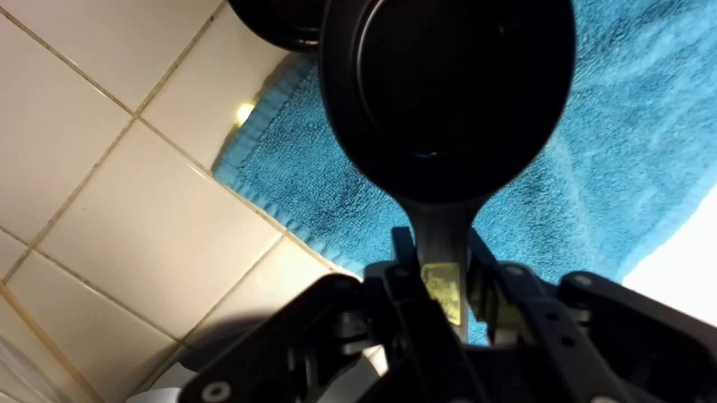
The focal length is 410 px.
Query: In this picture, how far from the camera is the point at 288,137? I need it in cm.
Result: About 24.1 centimeters
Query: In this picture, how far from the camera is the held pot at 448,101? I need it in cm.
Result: About 14.8 centimeters
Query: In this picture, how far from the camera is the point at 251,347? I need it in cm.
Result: About 9.4 centimeters
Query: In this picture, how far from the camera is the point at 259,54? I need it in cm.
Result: About 23.2 centimeters
